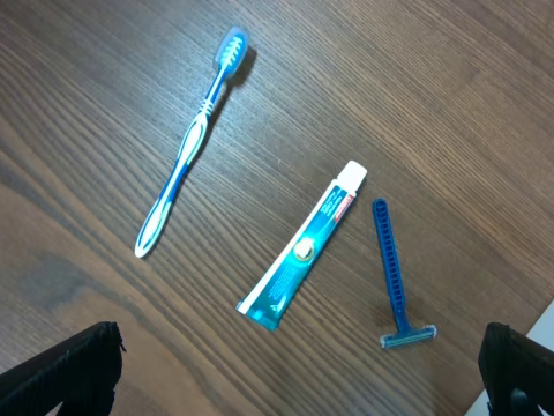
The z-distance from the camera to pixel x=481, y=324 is 29.1 centimetres.
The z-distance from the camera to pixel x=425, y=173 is 29.3 centimetres.
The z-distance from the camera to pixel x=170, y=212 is 29.8 centimetres.
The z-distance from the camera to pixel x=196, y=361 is 29.8 centimetres.
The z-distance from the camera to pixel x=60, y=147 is 30.0 centimetres.
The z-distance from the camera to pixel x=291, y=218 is 29.5 centimetres.
